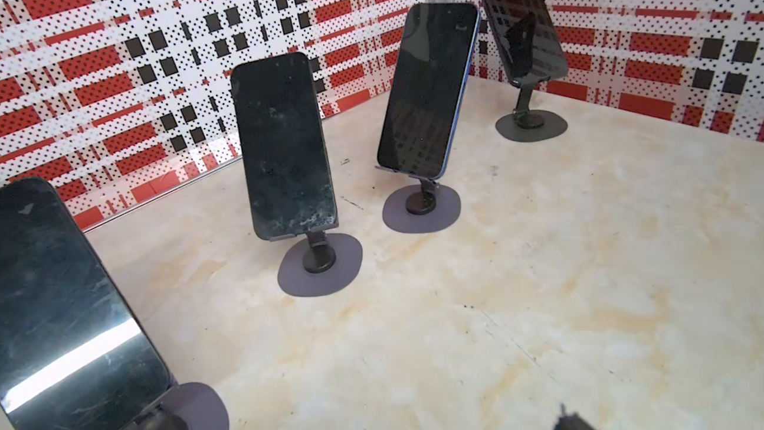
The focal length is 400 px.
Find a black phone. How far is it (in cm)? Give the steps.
Position in the image: (272, 85)
Edges: (267, 58), (298, 235)
Apparent size = √((298 - 267)² + (235 - 58)²) = 180 px
Actual size ≈ 14.5 cm
Distance from the camera = focal length · actual size / apparent size = 400 · 14.5 / 180 = 32.2 cm
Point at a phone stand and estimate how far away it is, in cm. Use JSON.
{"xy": [528, 124], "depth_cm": 50.3}
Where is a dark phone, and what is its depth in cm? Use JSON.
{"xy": [528, 46], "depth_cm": 46.7}
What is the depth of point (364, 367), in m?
0.292
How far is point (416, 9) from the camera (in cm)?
37.2
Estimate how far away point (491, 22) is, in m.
0.471
